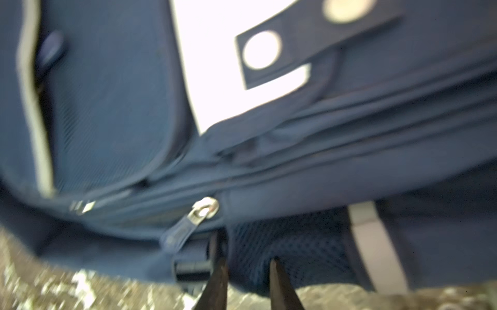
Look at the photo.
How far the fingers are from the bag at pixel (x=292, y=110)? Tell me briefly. Looks like 7.4 cm.
